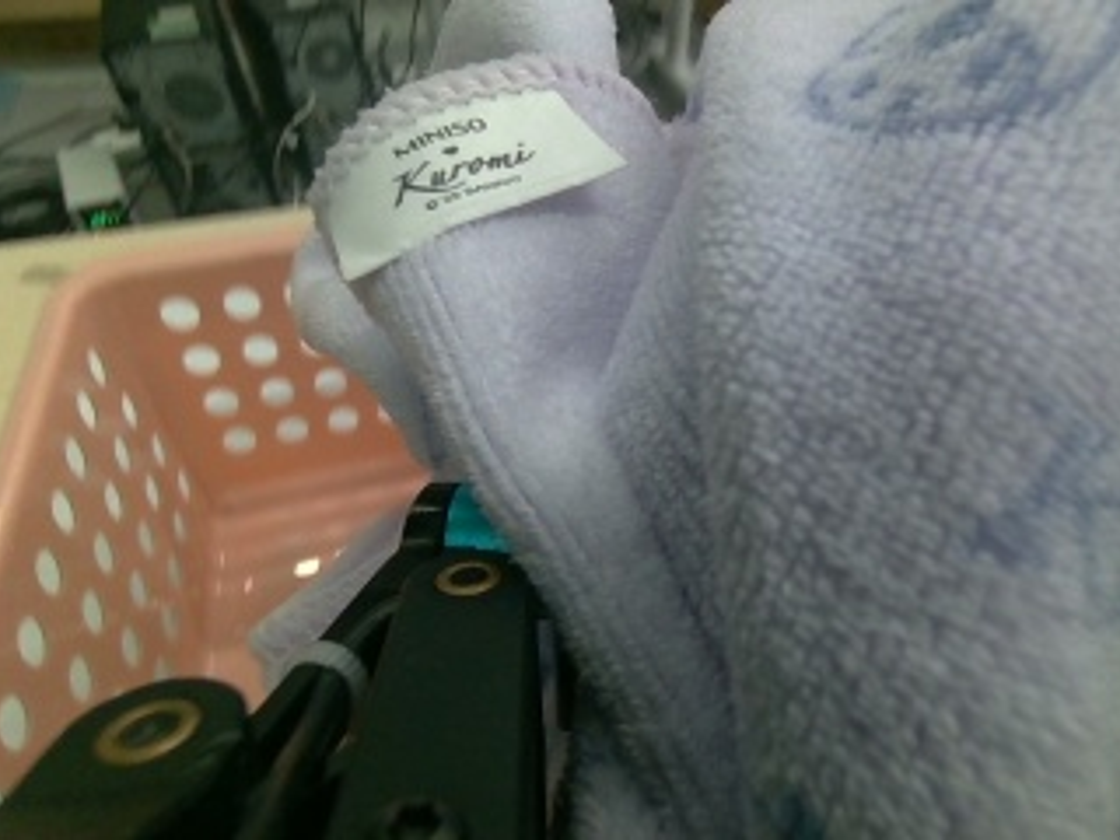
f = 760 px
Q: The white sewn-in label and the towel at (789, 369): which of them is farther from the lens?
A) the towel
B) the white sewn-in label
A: B
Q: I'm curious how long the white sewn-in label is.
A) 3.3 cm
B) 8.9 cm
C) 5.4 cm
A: A
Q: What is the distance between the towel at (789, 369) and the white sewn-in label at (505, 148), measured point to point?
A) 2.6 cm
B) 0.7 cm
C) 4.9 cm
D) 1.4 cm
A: C
